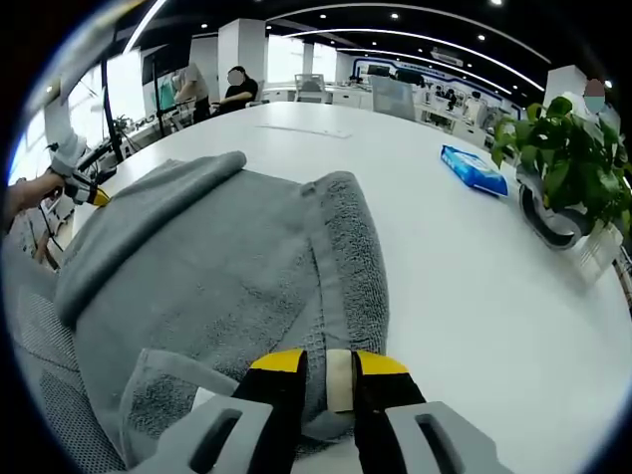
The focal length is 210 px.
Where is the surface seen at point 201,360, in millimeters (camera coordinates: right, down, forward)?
(-75, 78, 103)

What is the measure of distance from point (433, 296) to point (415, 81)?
495.3cm

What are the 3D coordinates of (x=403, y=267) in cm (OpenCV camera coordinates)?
(7.4, 2.5, 16.7)

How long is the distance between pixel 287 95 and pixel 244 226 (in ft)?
9.33

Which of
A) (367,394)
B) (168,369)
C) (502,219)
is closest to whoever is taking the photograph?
(367,394)

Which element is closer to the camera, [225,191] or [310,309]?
[310,309]

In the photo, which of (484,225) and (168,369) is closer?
(168,369)

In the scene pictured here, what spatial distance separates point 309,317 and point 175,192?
238mm

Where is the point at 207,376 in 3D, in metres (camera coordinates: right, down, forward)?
(-0.063, 0.078, 0.088)

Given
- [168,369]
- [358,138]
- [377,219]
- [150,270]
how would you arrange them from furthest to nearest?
1. [358,138]
2. [377,219]
3. [150,270]
4. [168,369]

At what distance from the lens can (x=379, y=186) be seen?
0.27 m

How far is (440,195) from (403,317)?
0.22 metres

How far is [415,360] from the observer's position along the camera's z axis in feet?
0.35

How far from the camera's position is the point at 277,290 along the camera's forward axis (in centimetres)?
14.8

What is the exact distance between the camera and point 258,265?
0.17 metres

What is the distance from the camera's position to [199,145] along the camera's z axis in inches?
16.94

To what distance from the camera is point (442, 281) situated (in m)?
0.15

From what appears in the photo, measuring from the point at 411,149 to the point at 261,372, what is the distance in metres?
0.51

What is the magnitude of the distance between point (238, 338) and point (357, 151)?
365mm

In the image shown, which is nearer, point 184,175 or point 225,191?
point 225,191

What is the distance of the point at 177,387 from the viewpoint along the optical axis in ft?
0.27

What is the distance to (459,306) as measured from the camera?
5.35 inches

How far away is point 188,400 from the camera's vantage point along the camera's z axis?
0.08 metres
